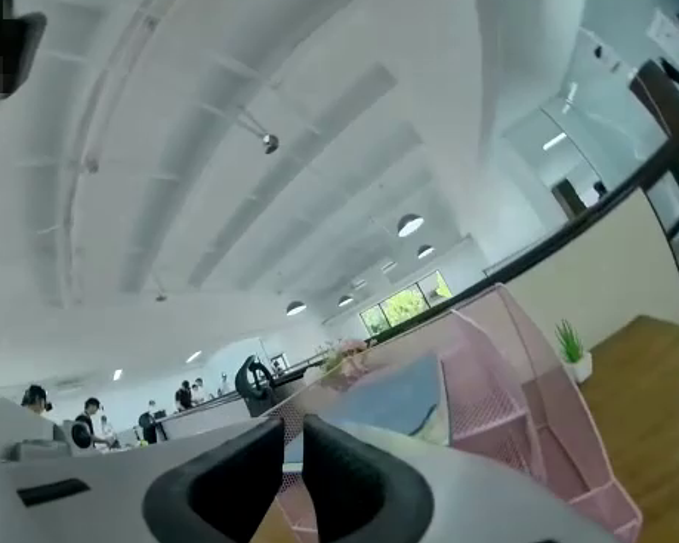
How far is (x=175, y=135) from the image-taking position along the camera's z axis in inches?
70.45

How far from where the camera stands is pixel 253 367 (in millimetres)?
746

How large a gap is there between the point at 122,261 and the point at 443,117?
5180 millimetres

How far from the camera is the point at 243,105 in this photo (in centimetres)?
195.7

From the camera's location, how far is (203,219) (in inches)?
115.63

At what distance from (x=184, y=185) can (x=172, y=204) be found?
0.36 m

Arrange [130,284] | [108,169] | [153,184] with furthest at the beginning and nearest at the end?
[130,284] → [153,184] → [108,169]

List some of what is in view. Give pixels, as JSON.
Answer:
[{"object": "organizer", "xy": [518, 388]}, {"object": "notebook", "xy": [401, 398]}]

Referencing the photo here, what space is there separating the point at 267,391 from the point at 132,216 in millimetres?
3045

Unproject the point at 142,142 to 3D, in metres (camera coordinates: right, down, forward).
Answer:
(-1.859, -1.397, 1.585)

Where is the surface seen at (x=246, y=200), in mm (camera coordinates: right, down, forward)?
(-1395, -1138, 3231)

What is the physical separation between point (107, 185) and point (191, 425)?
2607mm

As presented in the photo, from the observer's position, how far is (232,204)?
121.81 inches

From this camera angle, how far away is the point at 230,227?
3461 mm

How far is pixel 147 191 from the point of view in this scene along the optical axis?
2.04 meters

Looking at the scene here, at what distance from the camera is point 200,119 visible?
1.84 m

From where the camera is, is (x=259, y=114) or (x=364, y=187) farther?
(x=364, y=187)

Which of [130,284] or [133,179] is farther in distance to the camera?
[130,284]
